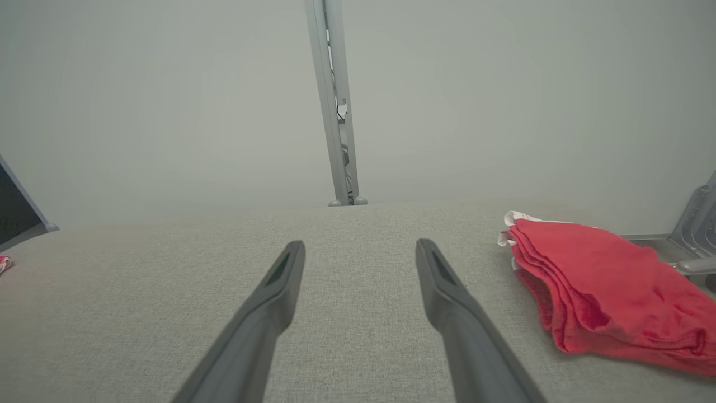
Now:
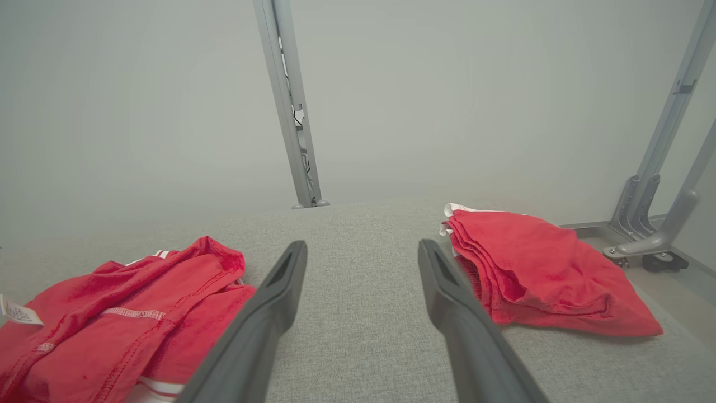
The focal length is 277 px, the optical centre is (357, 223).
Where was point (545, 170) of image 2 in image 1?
[602, 176]
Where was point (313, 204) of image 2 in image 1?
[350, 200]
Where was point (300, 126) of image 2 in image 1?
[342, 120]
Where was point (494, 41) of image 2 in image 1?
[556, 33]
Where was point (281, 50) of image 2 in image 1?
[327, 43]
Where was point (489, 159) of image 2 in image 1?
[541, 161]
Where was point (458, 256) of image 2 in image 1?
[520, 270]
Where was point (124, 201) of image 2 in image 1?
[170, 190]
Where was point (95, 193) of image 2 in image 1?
[144, 181]
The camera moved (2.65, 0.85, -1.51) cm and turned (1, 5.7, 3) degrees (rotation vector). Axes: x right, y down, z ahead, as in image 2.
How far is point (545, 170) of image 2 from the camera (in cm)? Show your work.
Same point in image 1: (602, 176)
Lens distortion: too large to triangulate
Depth by eye: about 79.3 cm
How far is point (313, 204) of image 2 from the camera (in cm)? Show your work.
Same point in image 1: (350, 200)
Lens distortion: small
With the camera's turn undone = (350, 200) rotated by (-1, -5.7, -3) degrees = (321, 206)
Disparity in x = 321 - 313 = 8 px, too small to triangulate
Depth by eye: about 81.9 cm
